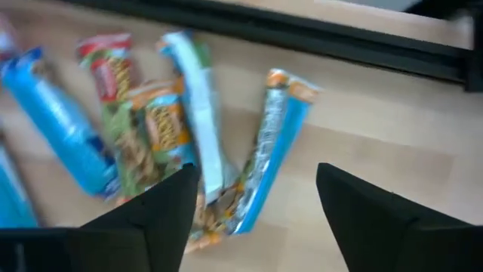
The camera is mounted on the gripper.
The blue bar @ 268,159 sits 66 mm from the gripper's fingertips.
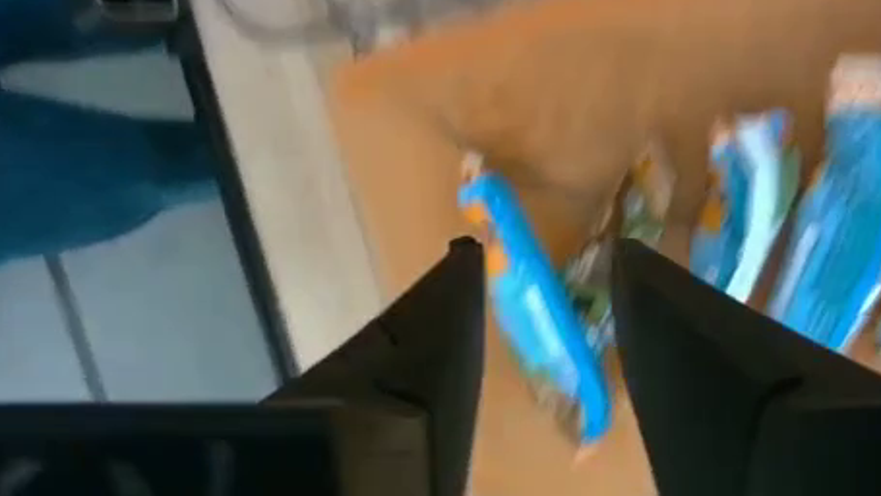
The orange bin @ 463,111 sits 183 mm from the gripper's fingertips.
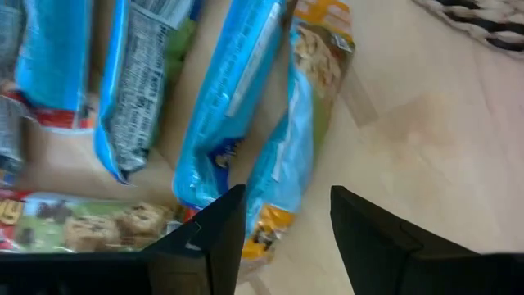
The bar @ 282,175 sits 9 mm from the gripper's fingertips.
